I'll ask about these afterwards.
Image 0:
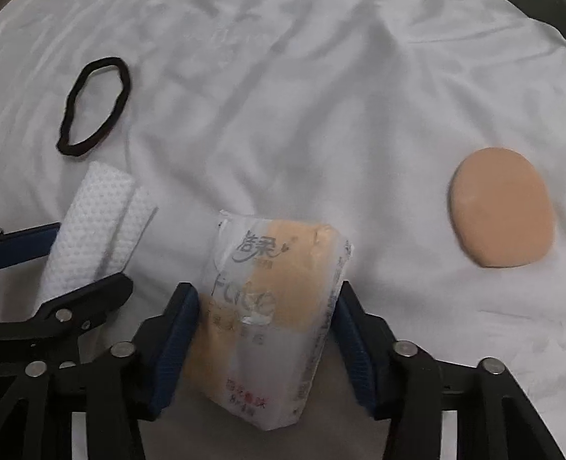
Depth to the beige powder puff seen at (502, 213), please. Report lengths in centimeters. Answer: 9.5 centimeters
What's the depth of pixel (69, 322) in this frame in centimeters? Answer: 8.2 centimeters
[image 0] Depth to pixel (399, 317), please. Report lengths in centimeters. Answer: 9.2 centimeters
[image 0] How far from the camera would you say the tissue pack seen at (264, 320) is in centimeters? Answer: 9.2 centimeters
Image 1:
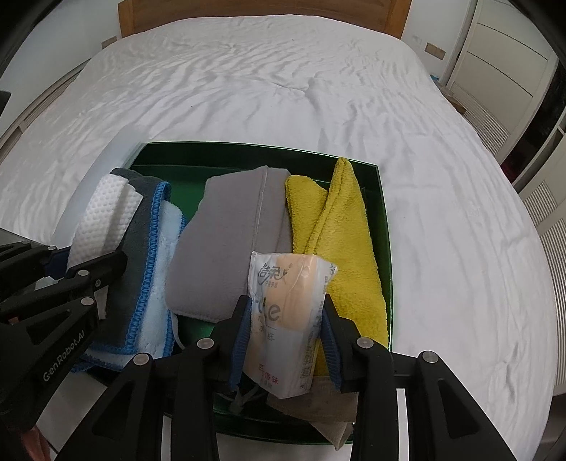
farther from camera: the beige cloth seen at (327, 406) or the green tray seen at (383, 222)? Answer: the green tray
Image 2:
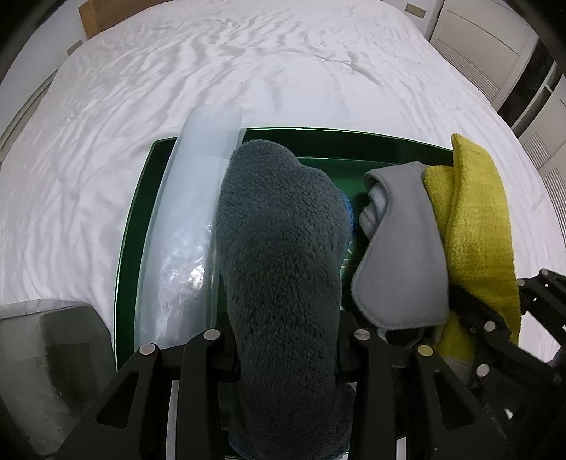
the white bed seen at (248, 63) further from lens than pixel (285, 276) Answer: yep
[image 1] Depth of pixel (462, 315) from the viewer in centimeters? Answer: 11.7 centimeters
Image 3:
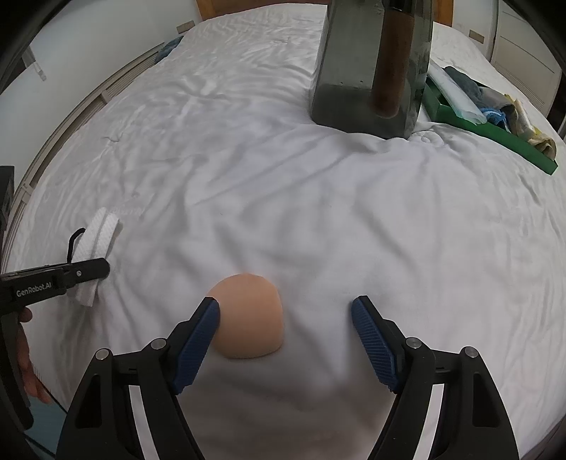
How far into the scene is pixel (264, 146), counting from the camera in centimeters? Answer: 17.8 centimeters
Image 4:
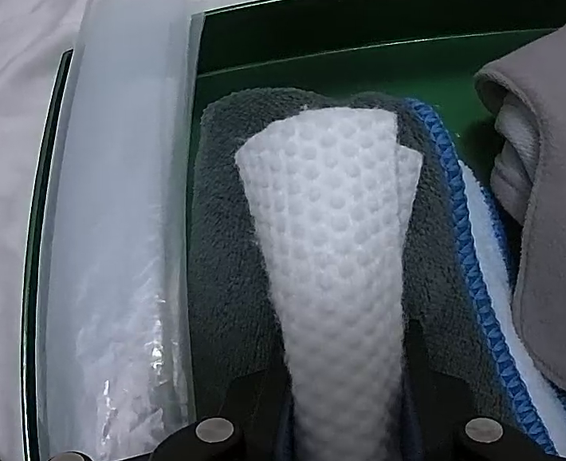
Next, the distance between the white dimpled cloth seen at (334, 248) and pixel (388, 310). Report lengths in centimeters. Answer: 1.6 centimeters
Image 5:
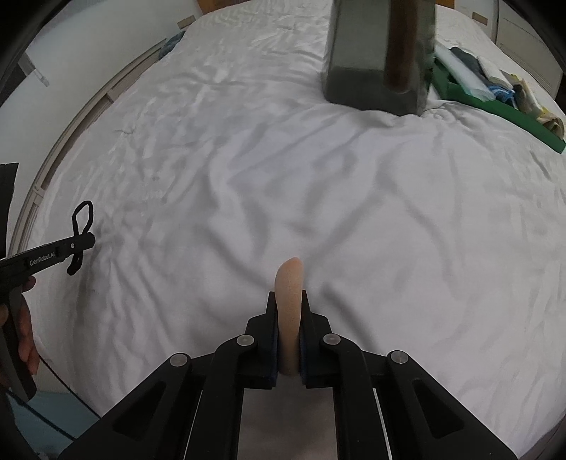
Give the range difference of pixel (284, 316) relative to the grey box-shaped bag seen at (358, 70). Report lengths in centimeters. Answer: -5.6 centimeters
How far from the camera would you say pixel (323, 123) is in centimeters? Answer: 16.7 centimeters
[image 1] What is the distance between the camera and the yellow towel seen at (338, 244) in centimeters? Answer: 11.8 centimeters
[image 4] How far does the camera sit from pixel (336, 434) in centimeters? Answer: 9.0 centimeters
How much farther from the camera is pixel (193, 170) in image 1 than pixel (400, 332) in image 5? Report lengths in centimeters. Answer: 8.7 centimeters
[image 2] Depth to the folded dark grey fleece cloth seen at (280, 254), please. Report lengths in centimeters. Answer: 6.2 centimeters
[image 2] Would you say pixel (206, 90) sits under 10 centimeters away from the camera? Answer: nope
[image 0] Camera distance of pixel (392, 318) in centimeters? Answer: 9.2 centimeters
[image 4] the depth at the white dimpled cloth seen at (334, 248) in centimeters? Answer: 9.4 centimeters
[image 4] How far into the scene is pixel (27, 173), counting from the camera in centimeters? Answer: 15.7 centimeters
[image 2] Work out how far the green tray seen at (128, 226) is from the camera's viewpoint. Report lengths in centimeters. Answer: 10.4 centimeters
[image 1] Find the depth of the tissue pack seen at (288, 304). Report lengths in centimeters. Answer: 9.0 centimeters
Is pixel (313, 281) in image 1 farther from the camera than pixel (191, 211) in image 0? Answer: nope
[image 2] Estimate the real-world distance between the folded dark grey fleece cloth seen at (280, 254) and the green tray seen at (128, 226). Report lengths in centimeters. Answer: 10.1 centimeters
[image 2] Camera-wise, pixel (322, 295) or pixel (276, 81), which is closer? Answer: pixel (322, 295)
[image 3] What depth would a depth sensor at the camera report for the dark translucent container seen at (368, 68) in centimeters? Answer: 13.1 centimeters
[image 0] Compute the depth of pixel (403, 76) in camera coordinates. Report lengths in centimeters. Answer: 12.0 centimeters
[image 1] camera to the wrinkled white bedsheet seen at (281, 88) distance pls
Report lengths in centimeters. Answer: 27.3 centimeters
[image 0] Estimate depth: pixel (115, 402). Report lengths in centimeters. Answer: 5.4 centimeters
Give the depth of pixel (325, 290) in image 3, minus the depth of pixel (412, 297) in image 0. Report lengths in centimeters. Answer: 2.3 centimeters
